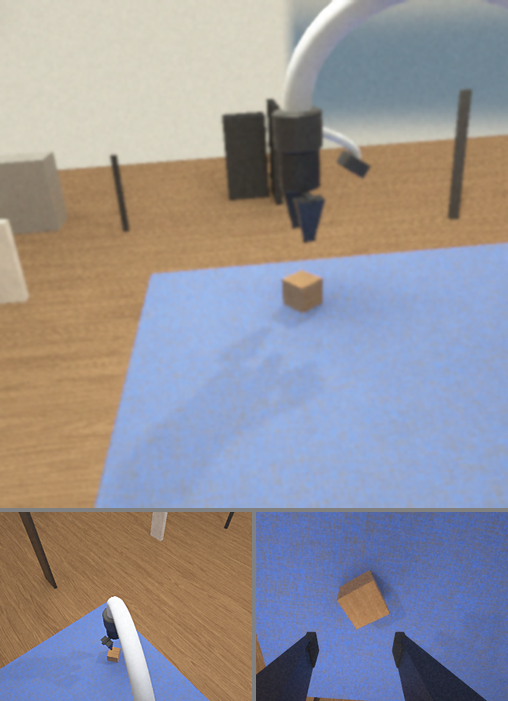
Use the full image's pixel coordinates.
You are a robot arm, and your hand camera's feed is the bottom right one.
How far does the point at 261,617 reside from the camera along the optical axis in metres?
0.214

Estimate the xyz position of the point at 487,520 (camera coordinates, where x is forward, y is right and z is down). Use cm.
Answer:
(21.7, 11.4, -9.4)

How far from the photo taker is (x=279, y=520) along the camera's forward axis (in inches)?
6.80

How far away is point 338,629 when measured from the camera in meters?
0.247

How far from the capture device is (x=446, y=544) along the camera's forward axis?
0.220 metres

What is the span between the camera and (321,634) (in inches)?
9.66

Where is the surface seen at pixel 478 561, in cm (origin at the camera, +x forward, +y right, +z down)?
(23.8, 11.9, -5.4)

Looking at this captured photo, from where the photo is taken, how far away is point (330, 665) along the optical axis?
10.99 inches

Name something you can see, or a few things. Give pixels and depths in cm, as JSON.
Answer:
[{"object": "block", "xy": [362, 600], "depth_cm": 18.1}]

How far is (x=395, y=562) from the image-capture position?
0.218m

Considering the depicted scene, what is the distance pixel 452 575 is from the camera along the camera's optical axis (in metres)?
0.240

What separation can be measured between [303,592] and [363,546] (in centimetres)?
10.3
